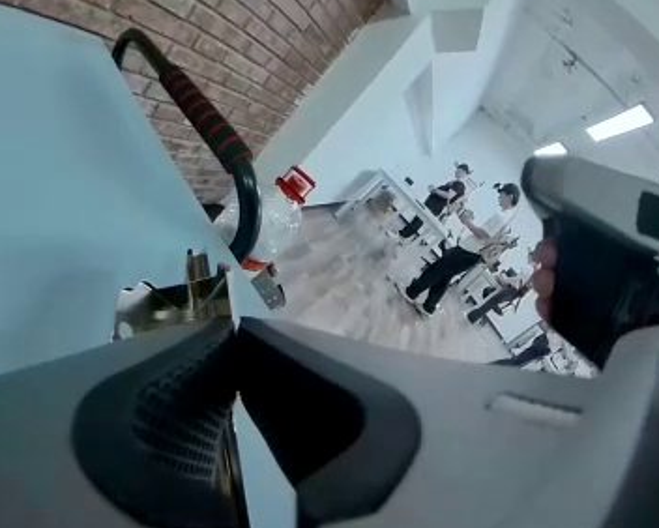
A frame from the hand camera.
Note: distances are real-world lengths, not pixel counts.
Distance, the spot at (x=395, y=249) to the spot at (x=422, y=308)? 3.5ft
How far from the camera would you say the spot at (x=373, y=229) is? 13.2ft
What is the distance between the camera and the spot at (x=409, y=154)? 12.7ft
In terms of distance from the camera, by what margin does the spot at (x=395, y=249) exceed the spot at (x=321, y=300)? 7.7ft
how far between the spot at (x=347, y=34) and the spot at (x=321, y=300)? 4.9ft
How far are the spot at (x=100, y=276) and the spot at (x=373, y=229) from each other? 13.0ft
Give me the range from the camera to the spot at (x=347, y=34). 2.9ft
